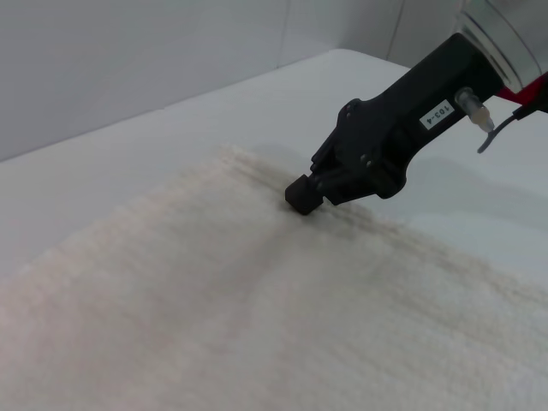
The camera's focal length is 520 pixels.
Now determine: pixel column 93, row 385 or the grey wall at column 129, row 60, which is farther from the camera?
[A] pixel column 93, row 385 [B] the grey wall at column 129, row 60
[B] the grey wall at column 129, row 60
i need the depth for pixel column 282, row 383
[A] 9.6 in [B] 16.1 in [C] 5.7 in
[A] 9.6 in
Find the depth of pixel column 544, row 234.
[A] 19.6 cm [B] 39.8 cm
[B] 39.8 cm
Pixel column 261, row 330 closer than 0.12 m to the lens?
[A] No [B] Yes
[A] No
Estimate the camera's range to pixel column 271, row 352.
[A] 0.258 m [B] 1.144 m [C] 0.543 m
[A] 0.258 m
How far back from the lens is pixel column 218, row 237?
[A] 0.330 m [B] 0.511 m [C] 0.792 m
[A] 0.330 m
